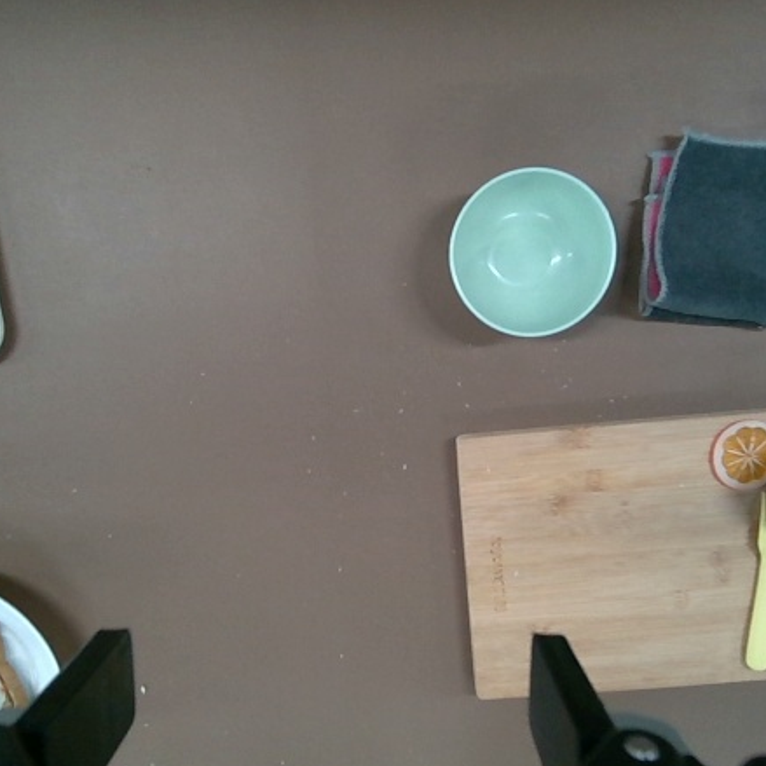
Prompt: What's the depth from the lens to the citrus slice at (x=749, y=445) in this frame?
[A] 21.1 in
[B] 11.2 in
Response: [A]

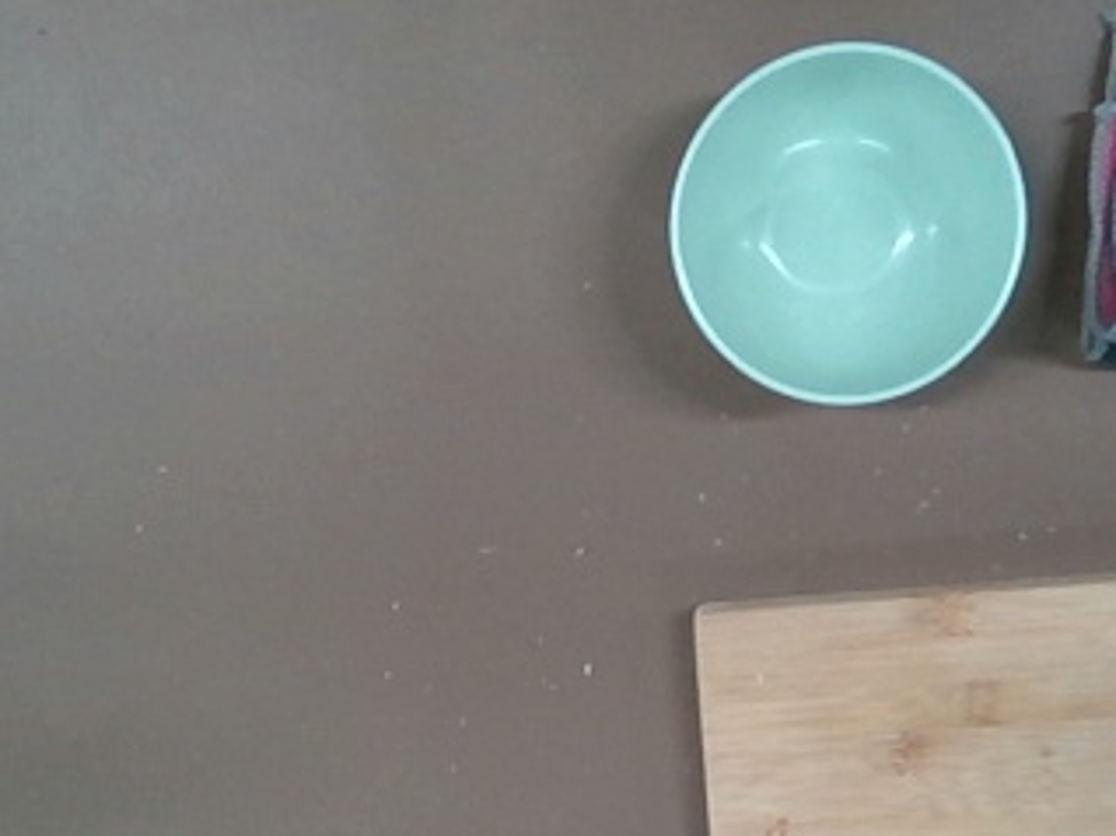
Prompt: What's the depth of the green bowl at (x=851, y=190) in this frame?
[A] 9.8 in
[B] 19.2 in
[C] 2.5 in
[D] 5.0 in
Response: [B]

